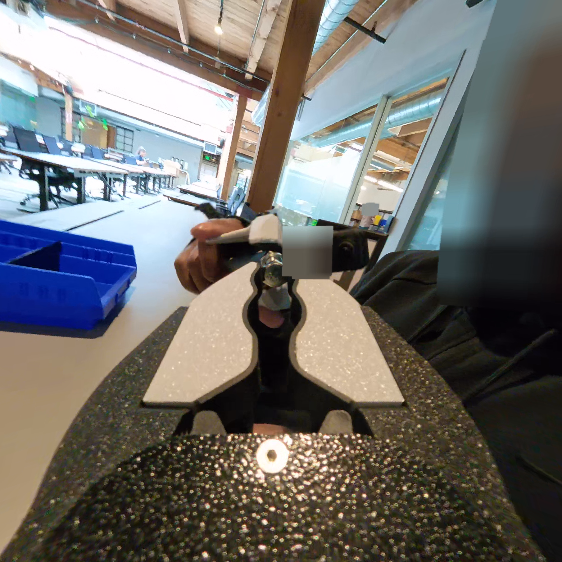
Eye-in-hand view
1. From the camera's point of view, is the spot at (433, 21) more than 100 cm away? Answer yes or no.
yes
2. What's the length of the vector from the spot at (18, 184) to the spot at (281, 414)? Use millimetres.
~6456 mm
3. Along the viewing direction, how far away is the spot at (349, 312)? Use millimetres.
~94 mm
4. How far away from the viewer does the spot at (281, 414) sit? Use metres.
~0.345 m
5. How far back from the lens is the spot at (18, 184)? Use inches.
~172.5 in
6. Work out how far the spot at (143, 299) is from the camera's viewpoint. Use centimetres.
~56.2 cm
